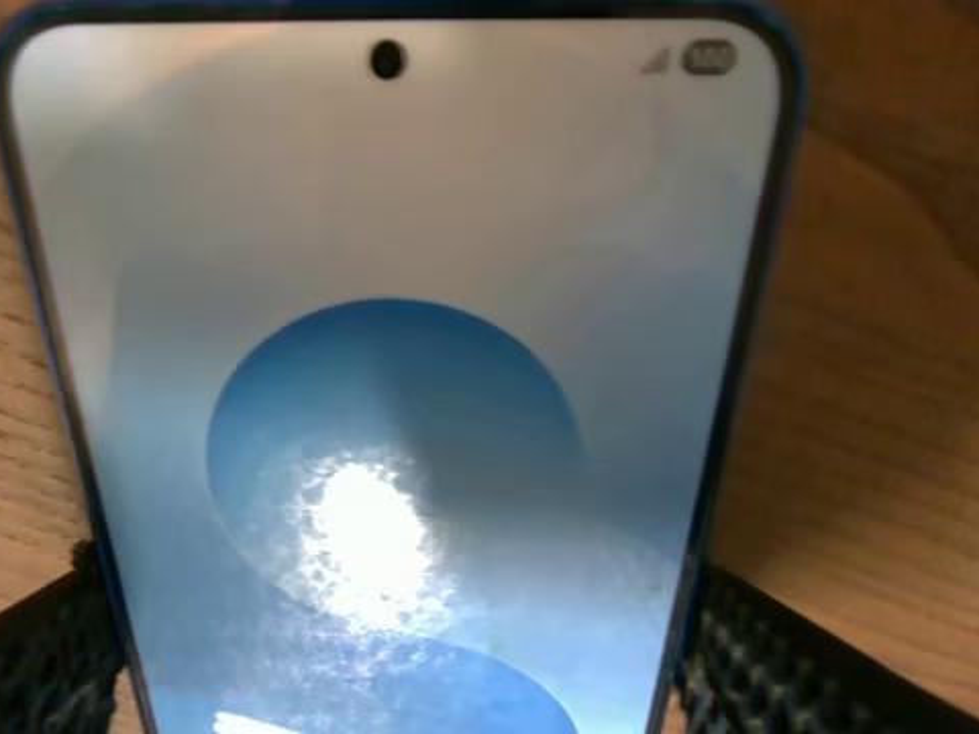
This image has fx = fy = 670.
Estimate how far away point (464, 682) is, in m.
0.092
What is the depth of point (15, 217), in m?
0.074
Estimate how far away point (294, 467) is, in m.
0.080
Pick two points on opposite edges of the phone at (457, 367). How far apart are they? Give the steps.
Real size: about 7.9 cm
Edge pixels: (54, 367), (741, 367)
Size in pixels = 741 - 54 = 687 px
